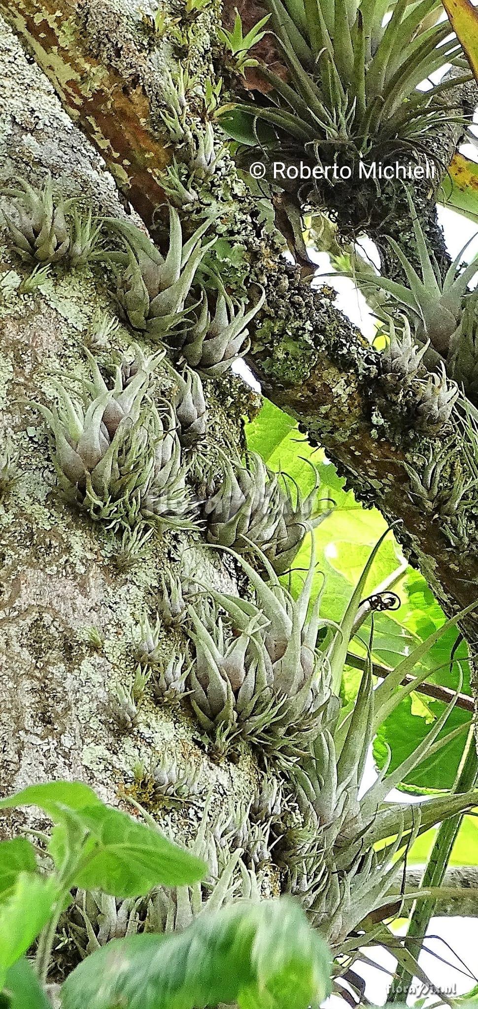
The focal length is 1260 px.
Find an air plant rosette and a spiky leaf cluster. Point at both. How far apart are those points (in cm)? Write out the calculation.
Air plant rosette: at (119, 448), depth ≈ 86.6 cm
Spiky leaf cluster: at (260, 666), depth ≈ 86.2 cm
Difference in the image plane ≈ 17.8 cm
Depth difference = 86.6 − 86.2 = 0.4 cm
Distance = √(difference in the image plane² + depth difference²) = √(17.8² + 0.4²) = 17.8 cm
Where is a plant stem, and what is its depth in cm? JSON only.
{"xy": [47, 943], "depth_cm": 62.7}
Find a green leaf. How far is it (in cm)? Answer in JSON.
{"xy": [131, 856], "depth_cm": 59.4}
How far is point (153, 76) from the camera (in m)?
1.018
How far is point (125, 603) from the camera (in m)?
0.890
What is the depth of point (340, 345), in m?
1.077
